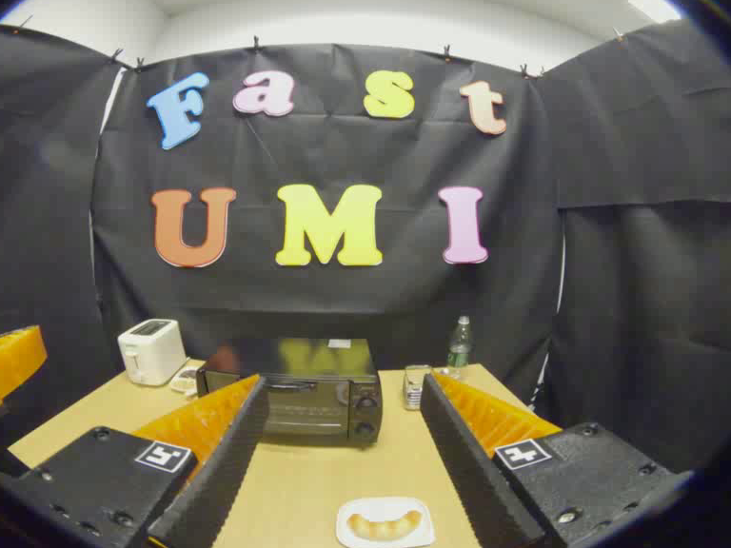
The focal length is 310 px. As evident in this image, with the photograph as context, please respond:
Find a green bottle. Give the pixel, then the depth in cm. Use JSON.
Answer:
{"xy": [457, 344], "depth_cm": 89.6}

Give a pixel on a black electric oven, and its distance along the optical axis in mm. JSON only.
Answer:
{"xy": [300, 398], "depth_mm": 519}

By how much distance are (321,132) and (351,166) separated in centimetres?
17.9

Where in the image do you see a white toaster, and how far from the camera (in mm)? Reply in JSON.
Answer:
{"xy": [152, 350], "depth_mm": 637}

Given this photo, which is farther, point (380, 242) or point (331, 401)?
point (380, 242)

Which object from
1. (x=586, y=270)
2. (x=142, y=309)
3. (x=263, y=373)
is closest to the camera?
(x=263, y=373)

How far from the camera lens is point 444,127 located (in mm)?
1053

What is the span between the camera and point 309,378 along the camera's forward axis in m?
0.509

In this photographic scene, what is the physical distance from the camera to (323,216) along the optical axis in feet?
3.328

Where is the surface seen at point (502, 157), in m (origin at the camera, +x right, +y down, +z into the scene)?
(0.566, -0.523, 1.072)

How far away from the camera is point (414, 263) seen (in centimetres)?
106.7

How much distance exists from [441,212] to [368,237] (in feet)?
0.934

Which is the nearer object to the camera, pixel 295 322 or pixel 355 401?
pixel 355 401

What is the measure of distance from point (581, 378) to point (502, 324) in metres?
0.450

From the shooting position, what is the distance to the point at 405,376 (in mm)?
781

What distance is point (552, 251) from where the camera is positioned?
44.36 inches

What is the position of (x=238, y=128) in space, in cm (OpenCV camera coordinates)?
(-43.6, -57.8, 89.5)

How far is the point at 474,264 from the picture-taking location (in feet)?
3.630

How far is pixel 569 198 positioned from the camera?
1.044 m

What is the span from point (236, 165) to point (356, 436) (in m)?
0.964

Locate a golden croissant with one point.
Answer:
[385,524]

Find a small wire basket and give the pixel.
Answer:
(416, 385)
